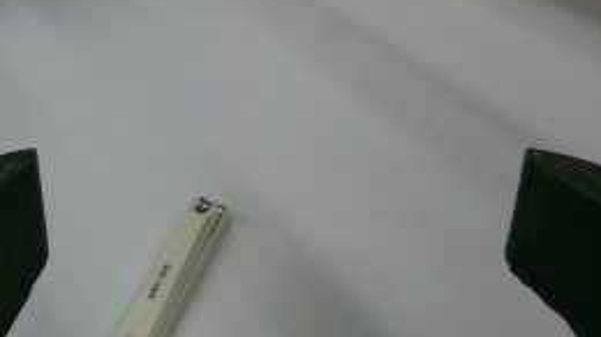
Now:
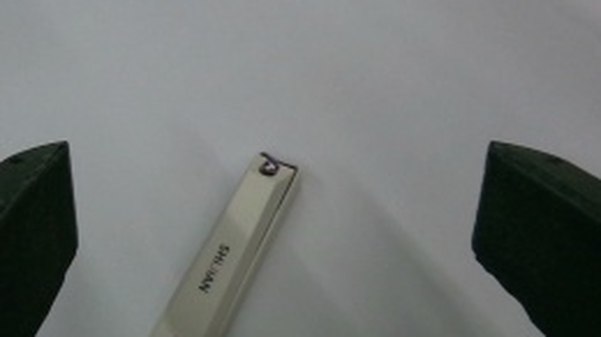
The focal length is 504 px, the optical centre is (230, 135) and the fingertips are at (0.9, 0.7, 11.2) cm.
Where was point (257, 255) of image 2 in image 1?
[194, 271]
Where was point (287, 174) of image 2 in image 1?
[217, 211]
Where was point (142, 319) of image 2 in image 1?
[106, 326]
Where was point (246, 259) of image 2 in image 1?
[184, 274]
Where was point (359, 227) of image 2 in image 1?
[282, 255]
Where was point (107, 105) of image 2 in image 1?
[77, 164]
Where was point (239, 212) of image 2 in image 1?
[178, 241]
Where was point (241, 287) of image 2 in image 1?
[180, 296]
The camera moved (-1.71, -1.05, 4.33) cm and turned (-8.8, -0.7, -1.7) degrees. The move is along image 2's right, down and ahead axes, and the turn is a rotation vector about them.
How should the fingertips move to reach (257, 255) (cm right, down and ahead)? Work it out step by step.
In image 1: (194, 271)
Lens distortion: small
Corrected for the turn = (194, 271) rotated by (8.8, 0.7, 1.7) degrees = (198, 190)
Shift in y = 190 - 255 = -65 px
Pixels from centre = 190 - 135 = 55 px
Depth = (focal length * move down - pixels from centre * move ahead) / shift = (504 * (-1.05) - 55 * 4.33) / (-65) = (-529.2 - 238.15) / (-65) = -767.35 / (-65) = 11.8 cm
Right of the camera = (x - centre x) * depth / focal length = (257 - 230) * 11.8 / 504 = 0.6 cm
Down from the camera = (y - centre y) * depth / focal length = (255 - 135) * 11.8 / 504 = 2.8 cm
Offset = (right, down, depth) - fingertips = (0.6, 2.8, 11.8) - (0.9, 0.7, 11.2) = (-0.3, 2.1, 0.6) cm
If I closed now, would that point be between the fingertips? no
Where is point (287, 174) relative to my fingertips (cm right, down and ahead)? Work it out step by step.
In image 1: (217, 211)
Lens distortion: small
Corrected for the turn = (217, 211) rotated by (8.8, 0.7, 1.7) degrees = (222, 133)
Shift in x = 222 - 287 = -65 px
Pixels from centre = 222 - 230 = -8 px
Depth = (focal length * move right - pixels from centre * move ahead) / shift = (504 * (-1.71) - (-8) * 4.33) / (-65) = (-861.84 - (-34.64)) / (-65) = -827.2 / (-65) = 12.7 cm
Right of the camera = (x - centre x) * depth / focal length = (287 - 230) * 12.7 / 504 = 1.4 cm
Down from the camera = (y - centre y) * depth / focal length = (174 - 135) * 12.7 / 504 = 1.0 cm
Offset = (right, down, depth) - fingertips = (1.4, 1.0, 12.7) - (0.9, 0.7, 11.2) = (0.5, 0.3, 1.5) cm
If I closed now, would that point be between the fingertips? maybe
